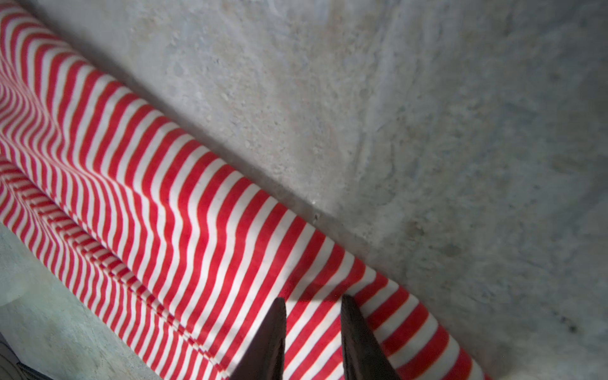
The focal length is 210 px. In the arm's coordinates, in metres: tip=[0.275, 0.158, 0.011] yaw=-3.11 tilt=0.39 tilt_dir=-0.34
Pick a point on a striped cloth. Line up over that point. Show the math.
Striped cloth: at (167, 242)
Going straight down, the gripper lands at: (307, 309)
Offset right in the picture: about -0.082 m
Offset up in the picture: about 0.015 m
Picture right, in the arm's axes = (cos(yaw), sin(yaw)) = (cos(-3.11), sin(-3.11)) = (-1.000, -0.032)
Picture up, in the arm's axes = (-sin(yaw), cos(yaw)) = (0.032, -1.000)
Move = offset right * picture right + offset up * picture up = -0.082 * (-1.000, -0.032) + 0.015 * (0.032, -1.000) = (0.082, -0.012) m
Target = tip + move = (0.275, 0.158) + (0.082, -0.012) = (0.357, 0.146) m
Distance to move = sqrt(0.082^2 + (-0.012)^2) = 0.083 m
Lined up to begin with (within 0.02 m)? 0.083 >= 0.02, so no
